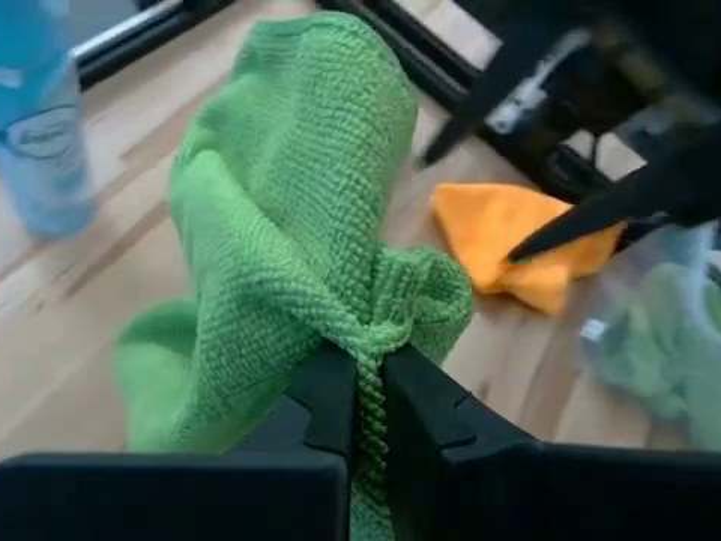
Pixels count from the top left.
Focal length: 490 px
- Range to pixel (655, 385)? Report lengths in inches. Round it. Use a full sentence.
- The camera is separated from pixel (655, 385) by 19 in.
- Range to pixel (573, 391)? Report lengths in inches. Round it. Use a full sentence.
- The camera is separated from pixel (573, 391) by 20 in.
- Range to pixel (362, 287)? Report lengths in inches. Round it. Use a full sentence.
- The camera is separated from pixel (362, 287) by 4 in.
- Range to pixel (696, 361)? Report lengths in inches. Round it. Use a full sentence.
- The camera is separated from pixel (696, 361) by 17 in.
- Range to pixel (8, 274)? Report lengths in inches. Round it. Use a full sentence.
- The camera is separated from pixel (8, 274) by 13 in.
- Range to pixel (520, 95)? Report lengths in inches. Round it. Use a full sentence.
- The camera is separated from pixel (520, 95) by 23 in.
